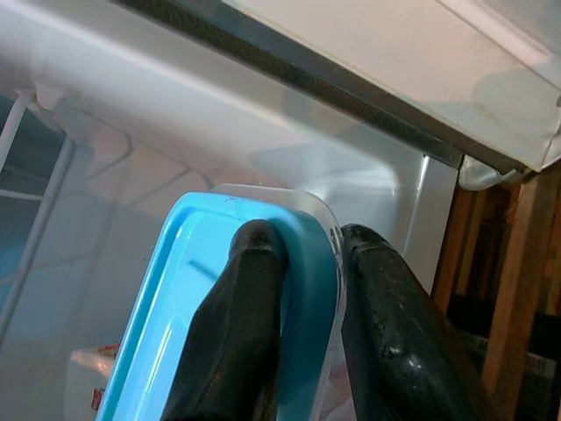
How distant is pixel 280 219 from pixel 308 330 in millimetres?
29

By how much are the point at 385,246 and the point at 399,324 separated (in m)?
0.02

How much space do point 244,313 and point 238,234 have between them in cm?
3.3

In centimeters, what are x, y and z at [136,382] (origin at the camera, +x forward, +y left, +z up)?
(14.7, 6.0, -7.3)

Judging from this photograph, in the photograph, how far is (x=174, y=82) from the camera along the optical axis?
165 millimetres

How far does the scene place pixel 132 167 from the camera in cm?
31.7

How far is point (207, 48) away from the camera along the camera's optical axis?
6.25 inches

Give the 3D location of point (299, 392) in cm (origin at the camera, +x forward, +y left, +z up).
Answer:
(8.1, -0.4, -4.3)

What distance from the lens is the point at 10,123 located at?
0.23 meters

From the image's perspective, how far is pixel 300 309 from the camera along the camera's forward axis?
8.2 cm

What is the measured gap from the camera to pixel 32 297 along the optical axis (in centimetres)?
28.3

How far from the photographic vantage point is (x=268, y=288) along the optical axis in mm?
70

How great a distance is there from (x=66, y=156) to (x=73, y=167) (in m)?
0.01

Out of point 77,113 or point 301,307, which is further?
point 77,113

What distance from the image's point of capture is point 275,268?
0.250 feet

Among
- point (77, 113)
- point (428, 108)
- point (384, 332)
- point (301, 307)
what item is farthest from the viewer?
point (77, 113)

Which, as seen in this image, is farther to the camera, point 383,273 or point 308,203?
point 308,203

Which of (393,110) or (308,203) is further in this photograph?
(393,110)

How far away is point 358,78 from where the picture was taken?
0.14 metres

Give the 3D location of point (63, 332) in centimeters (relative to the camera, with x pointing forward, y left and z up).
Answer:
(28.4, 17.4, -10.1)

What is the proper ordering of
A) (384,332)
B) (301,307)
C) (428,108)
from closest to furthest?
(384,332) < (301,307) < (428,108)

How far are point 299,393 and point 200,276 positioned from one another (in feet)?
0.21
